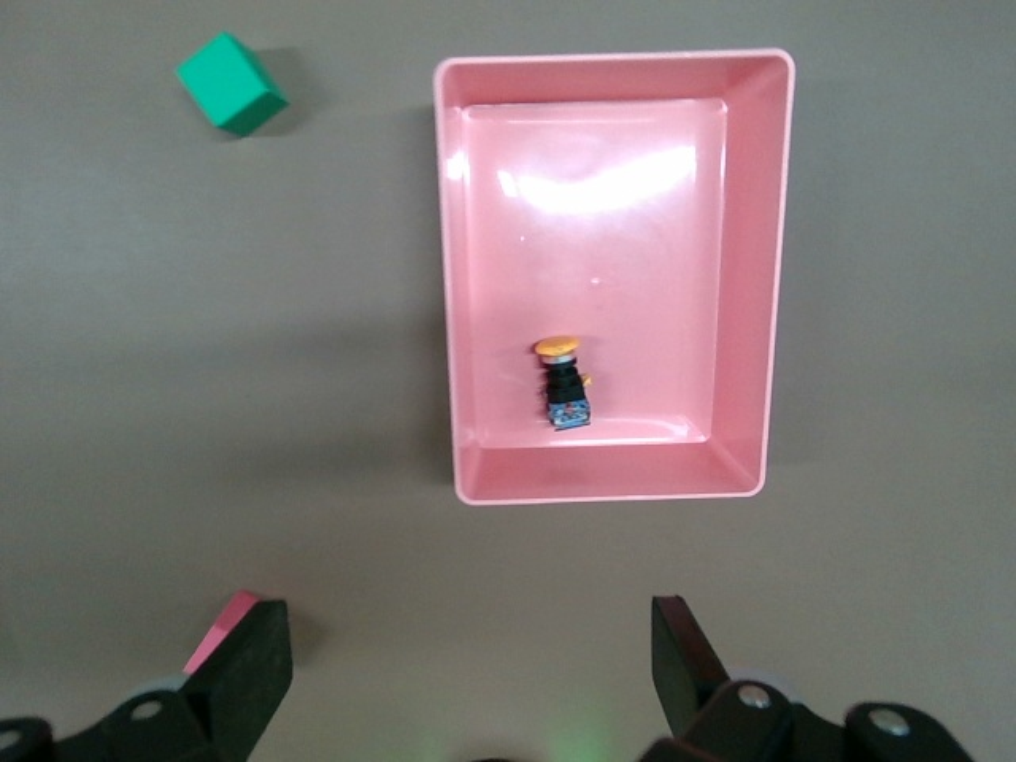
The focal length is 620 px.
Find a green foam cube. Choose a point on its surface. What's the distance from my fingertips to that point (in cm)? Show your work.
Where the fingertips would meet: pixel (471, 607), depth ~ 16.4 cm
Green foam cube: pixel (224, 75), depth ~ 45.0 cm
Forward = object depth - fingertip depth = 45.0 - 16.4 = 28.6 cm
Right of the fingertips ~ -20.1 cm
Down from the fingertips ~ -28.8 cm
Straight-line distance = sqrt(forward**2 + right**2 + down**2) = sqrt(28.6**2 + (-20.1)**2 + (-28.8)**2) = 45.3 cm
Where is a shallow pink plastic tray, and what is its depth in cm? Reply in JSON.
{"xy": [611, 183], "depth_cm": 51.7}
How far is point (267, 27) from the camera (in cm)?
48.8
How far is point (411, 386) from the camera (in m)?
0.562
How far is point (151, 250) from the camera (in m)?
0.530
